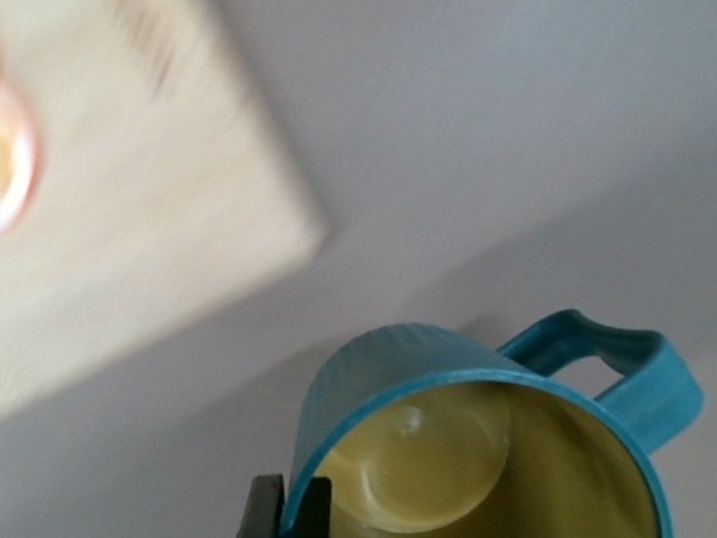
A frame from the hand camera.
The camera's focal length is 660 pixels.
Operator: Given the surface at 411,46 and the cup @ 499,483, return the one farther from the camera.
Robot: The surface at 411,46
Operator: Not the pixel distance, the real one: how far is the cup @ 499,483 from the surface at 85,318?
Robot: 171 millimetres
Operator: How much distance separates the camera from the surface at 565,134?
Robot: 274 millimetres
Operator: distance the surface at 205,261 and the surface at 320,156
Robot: 64 millimetres
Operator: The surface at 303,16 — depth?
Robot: 264 millimetres
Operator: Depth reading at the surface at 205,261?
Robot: 259 millimetres
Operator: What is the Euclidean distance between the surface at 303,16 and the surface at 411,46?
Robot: 45 millimetres
